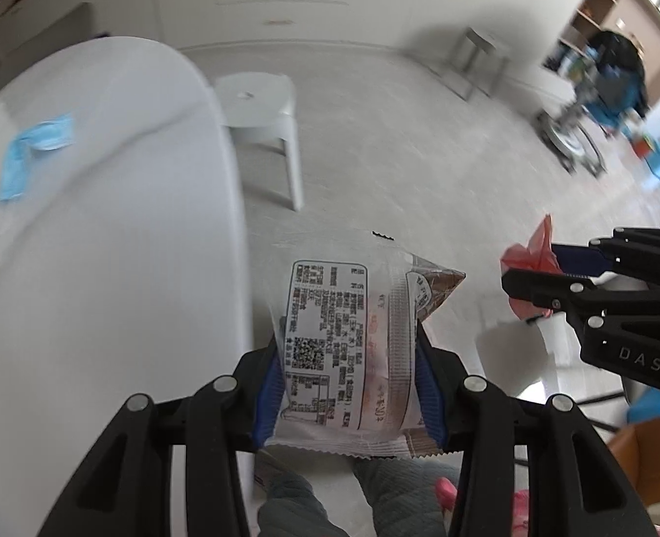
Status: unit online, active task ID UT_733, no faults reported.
### please estimate depth for the spot at (x=231, y=246)
Use m.
0.23 m

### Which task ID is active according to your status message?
UT_733

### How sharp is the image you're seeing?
Somewhat soft and blurry

### What's the camera depth reading for the point at (x=533, y=251) (m)?
0.15 m

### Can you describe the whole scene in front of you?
An indoor room has a pale floor, a rounded white table on the left with a crumpled blue item on it, and stools further back. In the foreground, a gripper holds a labelled plastic package above someone's legs, and a second gripper reaches in from the right. White cabinets line the back, and there is some clutter on the right.

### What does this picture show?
A black gripper holds a clear plastic package with a printed label beside a white table, while another gripper on the right holds something red and crumpled.

### Depth to the spot at (x=382, y=438), please. Use m.
0.09 m

### What's the camera's distance to the spot at (x=414, y=52) (m)?
1.59 m

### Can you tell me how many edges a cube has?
A cube has 12 edges.

